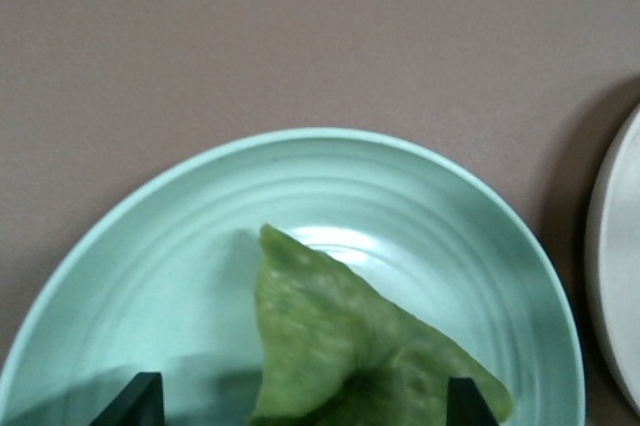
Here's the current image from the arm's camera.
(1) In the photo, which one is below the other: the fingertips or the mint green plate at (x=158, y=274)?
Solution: In the photo, the fingertips are below the mint green plate at (x=158, y=274).
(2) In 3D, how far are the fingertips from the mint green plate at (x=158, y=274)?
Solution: Around 2.5 in, I'd say.
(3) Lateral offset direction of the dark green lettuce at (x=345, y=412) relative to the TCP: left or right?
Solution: Easy: right.
